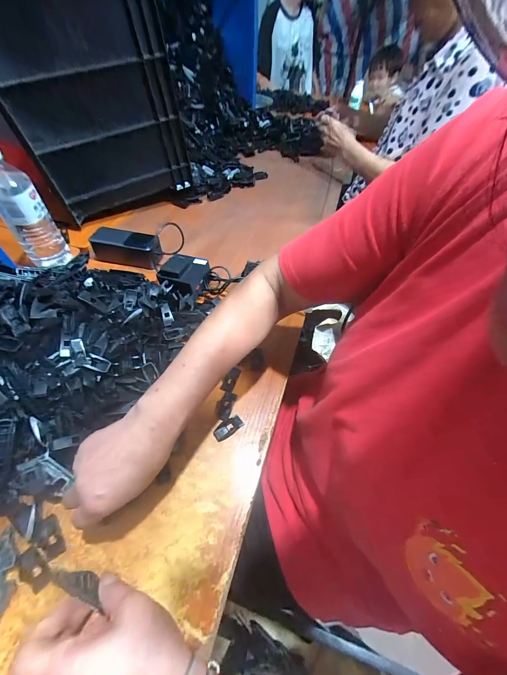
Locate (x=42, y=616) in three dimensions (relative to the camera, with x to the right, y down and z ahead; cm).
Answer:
(-20.7, 27.3, 26.2)

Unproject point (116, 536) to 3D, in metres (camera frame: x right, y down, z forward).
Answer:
(-0.155, 0.224, 0.302)

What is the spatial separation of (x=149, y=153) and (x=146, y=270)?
0.280m

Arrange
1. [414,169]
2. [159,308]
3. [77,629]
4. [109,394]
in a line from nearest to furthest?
[414,169], [77,629], [109,394], [159,308]

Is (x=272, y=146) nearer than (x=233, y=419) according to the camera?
No

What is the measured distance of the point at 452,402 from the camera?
20.4cm

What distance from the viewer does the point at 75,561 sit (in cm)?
28.5

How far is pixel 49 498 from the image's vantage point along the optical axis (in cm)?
31.9

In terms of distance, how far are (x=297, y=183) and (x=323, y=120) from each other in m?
0.202

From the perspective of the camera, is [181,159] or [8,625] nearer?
[8,625]

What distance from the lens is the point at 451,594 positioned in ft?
0.577

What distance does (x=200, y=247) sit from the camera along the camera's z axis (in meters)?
0.658

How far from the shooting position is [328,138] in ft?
2.688

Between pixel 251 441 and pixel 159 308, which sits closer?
pixel 251 441

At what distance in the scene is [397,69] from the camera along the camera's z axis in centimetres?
174.2

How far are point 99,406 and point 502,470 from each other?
1.321 feet

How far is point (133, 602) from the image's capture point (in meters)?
0.225

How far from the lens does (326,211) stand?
792mm

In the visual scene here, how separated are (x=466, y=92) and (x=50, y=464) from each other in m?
1.042

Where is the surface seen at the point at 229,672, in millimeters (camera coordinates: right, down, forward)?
(-54, 746, 597)

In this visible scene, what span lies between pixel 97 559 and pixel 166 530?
0.242ft

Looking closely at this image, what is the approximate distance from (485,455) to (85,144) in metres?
0.798

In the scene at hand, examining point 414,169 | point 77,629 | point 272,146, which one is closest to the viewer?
point 414,169
